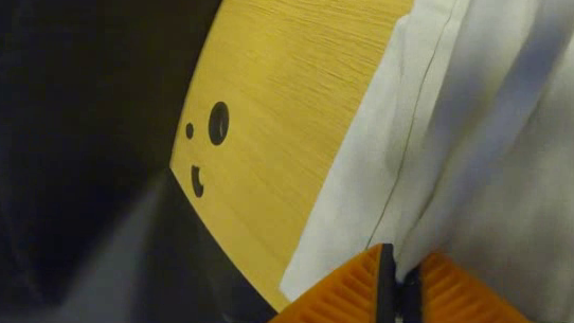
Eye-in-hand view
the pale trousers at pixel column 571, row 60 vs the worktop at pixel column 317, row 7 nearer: The pale trousers.
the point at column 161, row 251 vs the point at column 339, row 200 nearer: The point at column 339, row 200.
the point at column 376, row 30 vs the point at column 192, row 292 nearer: The point at column 376, row 30.
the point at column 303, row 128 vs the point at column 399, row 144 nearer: The point at column 399, row 144.
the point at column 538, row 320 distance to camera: 5 in.
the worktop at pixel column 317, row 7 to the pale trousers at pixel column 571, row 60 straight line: 9 in.
